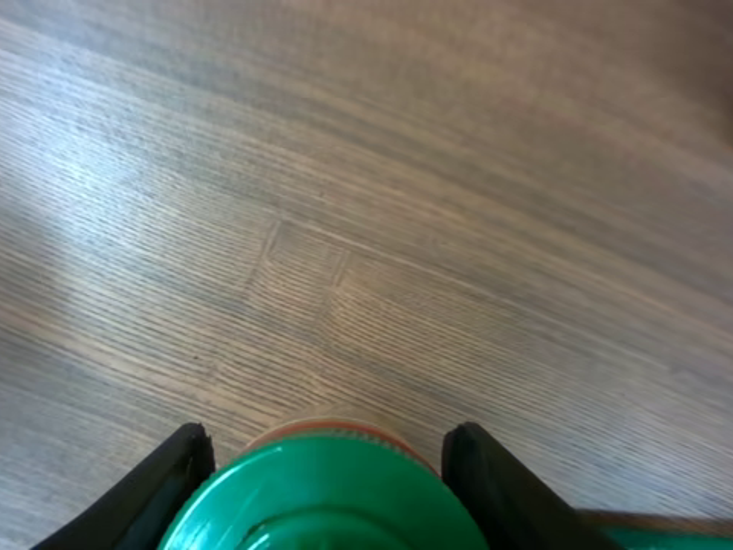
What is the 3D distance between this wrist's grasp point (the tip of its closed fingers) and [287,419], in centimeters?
14.7

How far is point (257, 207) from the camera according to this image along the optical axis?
23.7 centimetres

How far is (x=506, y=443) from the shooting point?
0.811ft

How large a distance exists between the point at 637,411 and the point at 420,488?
233 millimetres

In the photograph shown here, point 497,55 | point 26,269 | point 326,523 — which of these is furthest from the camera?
point 497,55

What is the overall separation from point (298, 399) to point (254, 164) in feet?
0.379

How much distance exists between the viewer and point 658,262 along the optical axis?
0.264m

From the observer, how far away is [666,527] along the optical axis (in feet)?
0.843

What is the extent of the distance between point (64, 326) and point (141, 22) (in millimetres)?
152

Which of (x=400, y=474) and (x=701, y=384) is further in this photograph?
(x=701, y=384)

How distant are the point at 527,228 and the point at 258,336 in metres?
0.144

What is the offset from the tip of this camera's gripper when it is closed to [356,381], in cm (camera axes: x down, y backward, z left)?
(1.7, -14.4, -0.2)

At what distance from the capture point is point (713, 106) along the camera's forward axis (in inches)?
10.75

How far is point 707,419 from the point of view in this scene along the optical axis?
0.862 ft

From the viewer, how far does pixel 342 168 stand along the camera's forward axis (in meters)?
0.244

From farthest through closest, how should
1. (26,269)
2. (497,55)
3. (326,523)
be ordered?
(497,55) > (26,269) > (326,523)

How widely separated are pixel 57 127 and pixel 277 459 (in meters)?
0.231

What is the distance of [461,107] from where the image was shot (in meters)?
0.254

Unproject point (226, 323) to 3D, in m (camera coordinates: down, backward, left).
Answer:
(0.023, -0.232, 0.067)

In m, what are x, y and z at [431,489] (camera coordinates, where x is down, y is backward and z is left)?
(0.029, -0.068, -0.009)

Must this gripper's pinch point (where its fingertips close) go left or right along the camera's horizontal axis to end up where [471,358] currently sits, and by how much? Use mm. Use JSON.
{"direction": "right", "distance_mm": 58}

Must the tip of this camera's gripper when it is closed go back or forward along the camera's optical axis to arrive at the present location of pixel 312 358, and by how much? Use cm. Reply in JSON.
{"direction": "forward", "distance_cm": 14.2}

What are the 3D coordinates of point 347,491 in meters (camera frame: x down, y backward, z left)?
(0.028, -0.065, 0.003)

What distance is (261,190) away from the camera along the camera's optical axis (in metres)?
0.238

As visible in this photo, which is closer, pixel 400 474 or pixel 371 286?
pixel 400 474

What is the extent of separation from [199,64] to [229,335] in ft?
0.436
